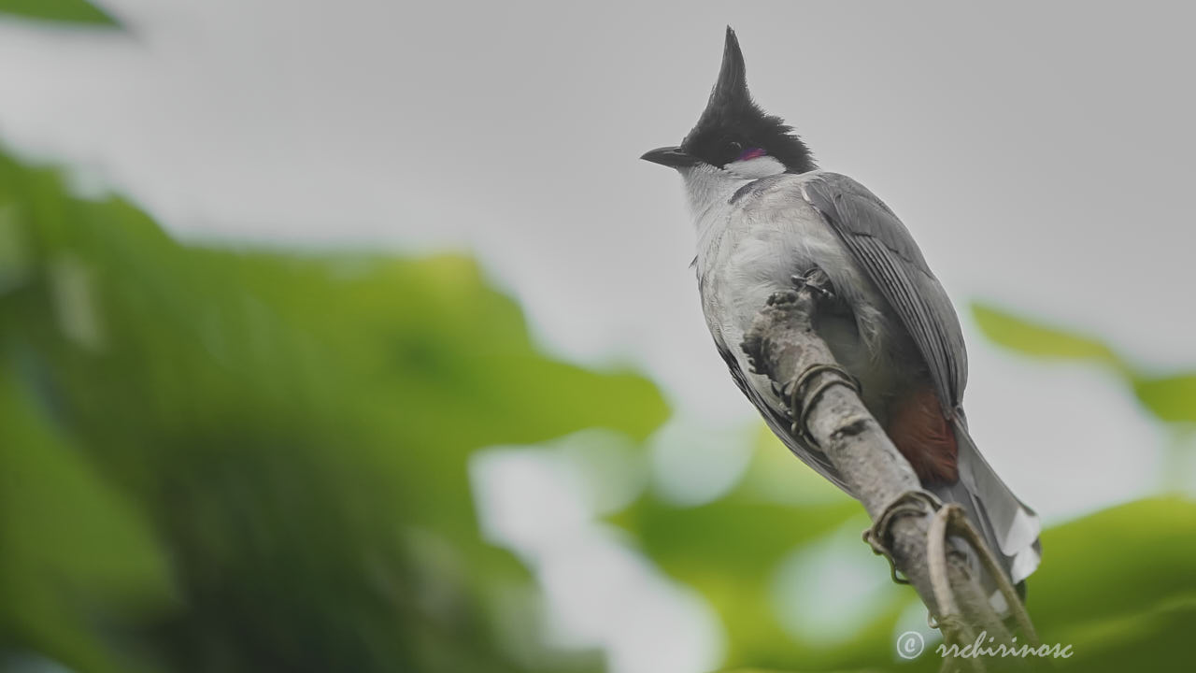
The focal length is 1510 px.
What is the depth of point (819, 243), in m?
0.427
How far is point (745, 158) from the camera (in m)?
0.512
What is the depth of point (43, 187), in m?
0.245
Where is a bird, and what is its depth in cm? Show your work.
Location: (861, 319)
Opposite edges: (704, 113), (1033, 567)
Size in the image = √((1033 − 704)² + (567 − 113)²) = 561 px
Actual size ≈ 15.5 cm
Distance from the camera = focal length × actual size / size in the image = 1510 × 15.5 / 561 = 41.7 cm
